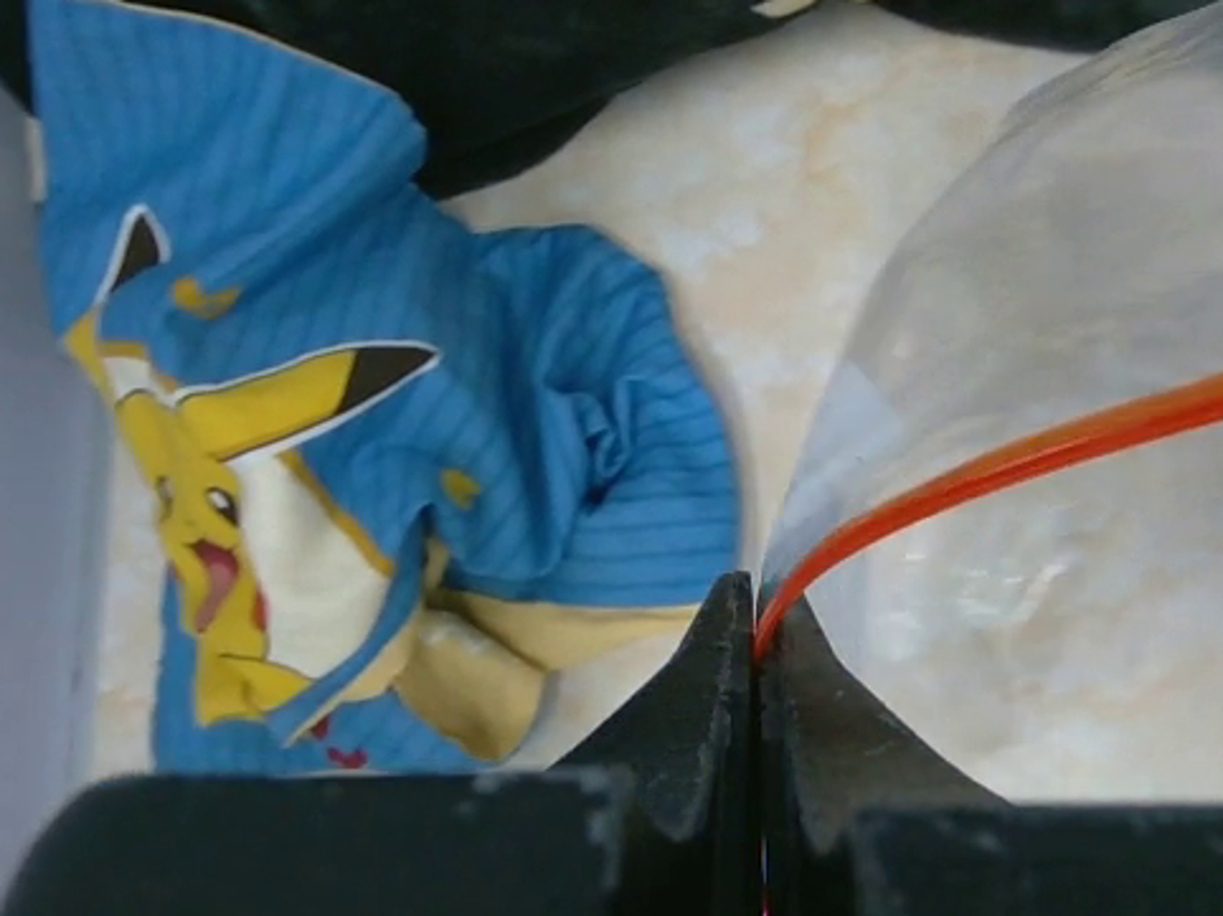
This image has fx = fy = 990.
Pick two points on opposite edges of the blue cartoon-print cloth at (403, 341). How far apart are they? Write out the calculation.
Actual span: about 21.7 cm
Opposite edges: (112, 409), (659, 282)
Span in pixels = sqrt((659 - 112)^2 + (409 - 282)^2) = 562 px
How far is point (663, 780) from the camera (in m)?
0.08
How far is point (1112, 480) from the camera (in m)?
0.37
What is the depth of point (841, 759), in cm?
8.2
